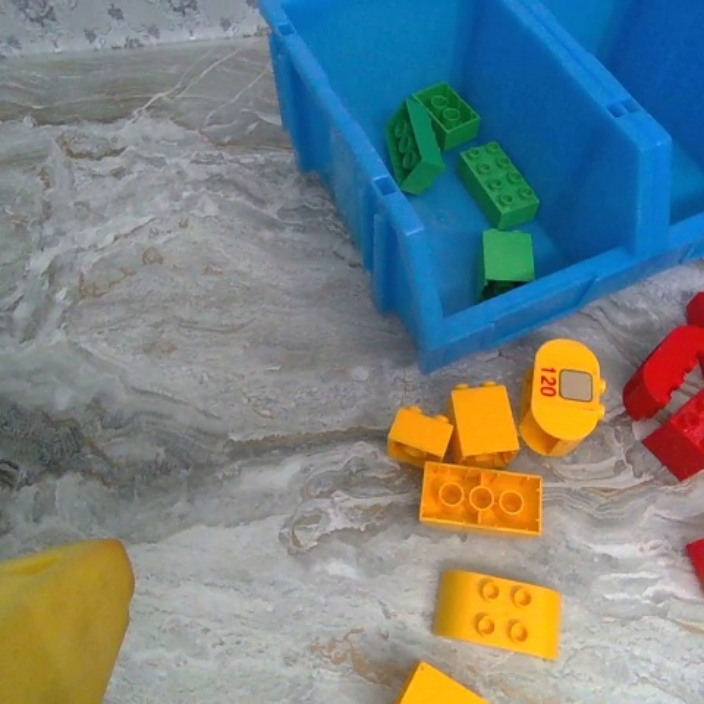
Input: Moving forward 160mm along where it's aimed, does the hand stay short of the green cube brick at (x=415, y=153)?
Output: Yes.
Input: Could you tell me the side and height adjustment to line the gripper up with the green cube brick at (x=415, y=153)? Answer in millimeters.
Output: 0 to the right, then 24 up
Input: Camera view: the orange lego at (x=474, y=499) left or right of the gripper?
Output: right
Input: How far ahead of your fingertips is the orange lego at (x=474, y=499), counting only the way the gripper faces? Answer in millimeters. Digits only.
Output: 181
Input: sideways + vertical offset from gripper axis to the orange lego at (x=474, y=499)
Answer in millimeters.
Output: 33 to the right, then 136 down
